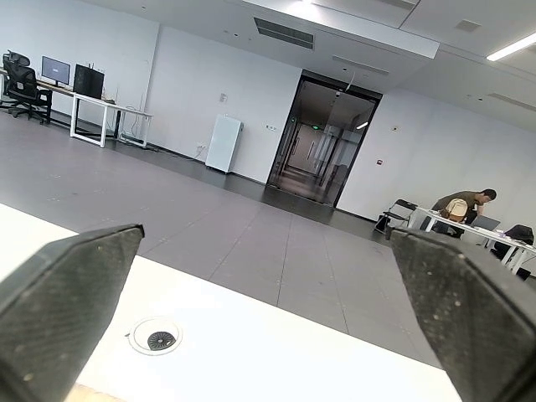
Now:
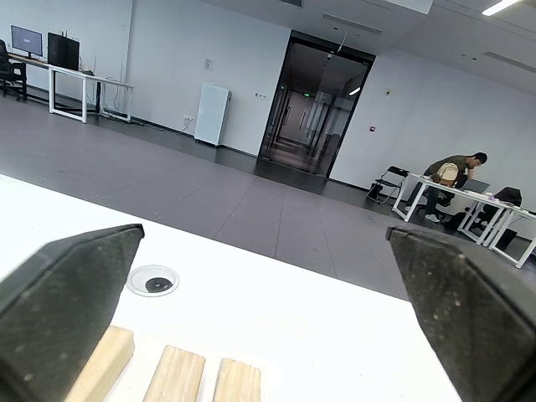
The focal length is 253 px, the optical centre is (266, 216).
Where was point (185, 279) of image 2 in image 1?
[188, 334]
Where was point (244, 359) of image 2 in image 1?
out of view
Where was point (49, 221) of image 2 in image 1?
hidden
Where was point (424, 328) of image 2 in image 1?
on the gripper
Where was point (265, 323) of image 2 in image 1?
[270, 389]
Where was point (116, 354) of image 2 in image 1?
out of view
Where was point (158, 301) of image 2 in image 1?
[160, 361]
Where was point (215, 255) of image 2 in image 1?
[220, 305]
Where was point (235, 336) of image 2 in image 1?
out of view
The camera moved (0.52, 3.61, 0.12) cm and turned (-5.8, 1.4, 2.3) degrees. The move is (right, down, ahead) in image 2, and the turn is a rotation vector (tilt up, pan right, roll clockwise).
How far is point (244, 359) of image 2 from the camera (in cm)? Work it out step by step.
Same point in image 1: out of view, so can't triangulate
Depth ≈ 24.6 cm
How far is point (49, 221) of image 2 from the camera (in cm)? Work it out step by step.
Same point in image 1: hidden, so can't triangulate
Depth ≈ 35.0 cm
